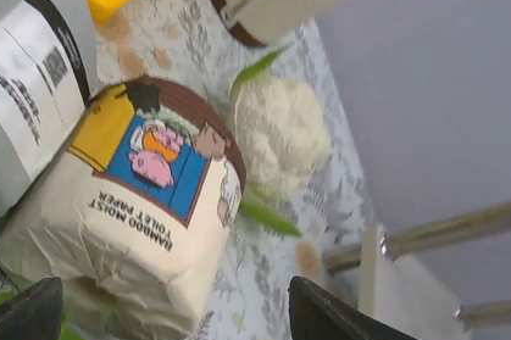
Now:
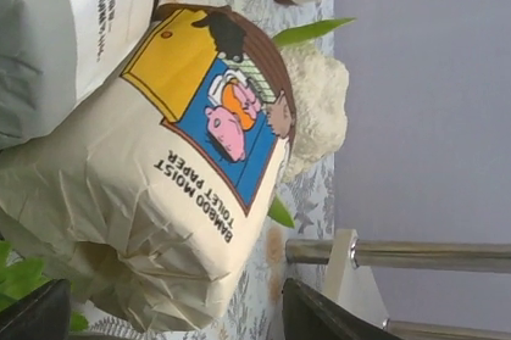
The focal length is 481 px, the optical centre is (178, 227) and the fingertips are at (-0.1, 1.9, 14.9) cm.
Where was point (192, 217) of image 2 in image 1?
[127, 236]
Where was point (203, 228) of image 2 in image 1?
[139, 242]
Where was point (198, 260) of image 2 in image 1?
[144, 268]
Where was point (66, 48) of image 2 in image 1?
[1, 143]
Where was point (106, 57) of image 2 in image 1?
[46, 140]
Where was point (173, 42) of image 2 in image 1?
[101, 114]
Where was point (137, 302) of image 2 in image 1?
[132, 321]
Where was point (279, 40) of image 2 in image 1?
[238, 81]
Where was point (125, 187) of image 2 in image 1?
[70, 226]
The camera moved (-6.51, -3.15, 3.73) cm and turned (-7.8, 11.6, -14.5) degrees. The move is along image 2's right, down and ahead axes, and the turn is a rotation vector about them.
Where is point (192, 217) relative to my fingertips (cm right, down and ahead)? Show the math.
Same point in image 1: (127, 236)
Lens distortion: small
With the camera's turn undone = (127, 236) rotated by (7.8, -11.6, 14.5) degrees = (33, 143)
Disparity in x = 33 − 192 = -159 px
Pixels from centre = 33 − 178 = -145 px
Depth = (focal length × move right − pixels from centre × move ahead) / disparity = (481 × (-6.51) − (-145) × 3.73) / (-159) = (-3131.31 − (-540.85)) / (-159) = -2590.46 / (-159) = 16.3 cm
Right of the camera = (x − centre x) × depth / focal length = (192 − 178) × 16.3 / 481 = 0.5 cm
Down from the camera = (y − centre y) × depth / focal length = (217 − 227) × 16.3 / 481 = -0.3 cm
From the fingertips = (right, down, depth) − fingertips = (0.5, -0.3, 16.3) − (-0.1, 1.9, 14.9) = (0.6, -2.2, 1.4) cm
Between the fingers? no
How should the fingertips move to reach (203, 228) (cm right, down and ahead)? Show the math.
Same point in image 1: (139, 242)
Lens distortion: small
With the camera's turn undone = (139, 242) rotated by (7.8, -11.6, 14.5) degrees = (44, 153)
Disparity in x = 44 − 203 = -159 px
Pixels from centre = 44 − 178 = -134 px
Depth = (focal length × move right − pixels from centre × move ahead) / disparity = (481 × (-6.51) − (-134) × 3.73) / (-159) = (-3131.31 − (-499.82)) / (-159) = -2631.49 / (-159) = 16.6 cm
Right of the camera = (x − centre x) × depth / focal length = (203 − 178) × 16.6 / 481 = 0.9 cm
Down from the camera = (y − centre y) × depth / focal length = (228 − 227) × 16.6 / 481 = 0.0 cm
From the fingertips = (right, down, depth) − fingertips = (0.9, 0.0, 16.6) − (-0.1, 1.9, 14.9) = (1.0, -1.9, 1.7) cm
Between the fingers? no
